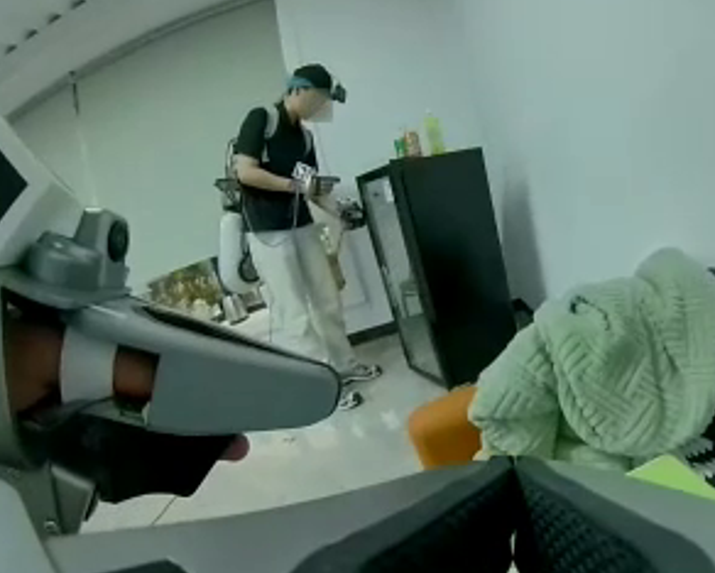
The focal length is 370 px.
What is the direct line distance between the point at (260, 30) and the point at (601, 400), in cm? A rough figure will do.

Just about 322 cm.

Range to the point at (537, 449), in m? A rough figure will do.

About 0.52 m from the camera.

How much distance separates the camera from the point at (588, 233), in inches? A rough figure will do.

The camera is 41 in from the point at (588, 233).

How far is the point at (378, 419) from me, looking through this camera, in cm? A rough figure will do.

About 177 cm from the camera.

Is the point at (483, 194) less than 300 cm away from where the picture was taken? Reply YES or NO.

YES

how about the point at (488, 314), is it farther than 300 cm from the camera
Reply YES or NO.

NO

